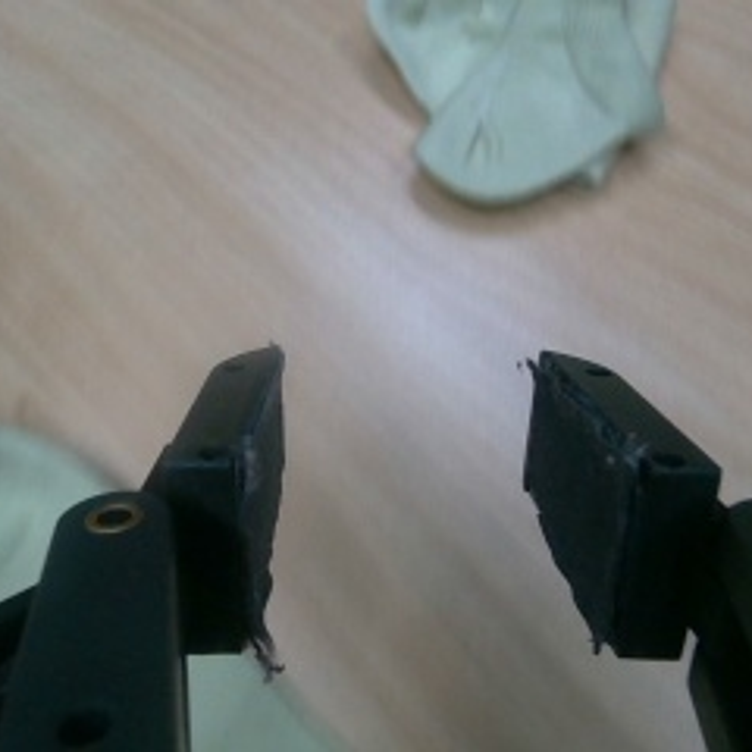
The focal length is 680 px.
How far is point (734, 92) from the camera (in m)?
0.212
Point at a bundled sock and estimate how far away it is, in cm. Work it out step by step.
Location: (531, 95)
Opposite edges: (418, 103), (662, 103)
Size in the image = 662 − 418 = 244 px
Real size ≈ 7.3 cm
Depth = focal length × real size ÷ size in the image = 680 × 7.3 ÷ 244 = 20.3 cm
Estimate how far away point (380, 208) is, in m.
0.204
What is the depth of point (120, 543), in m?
0.067
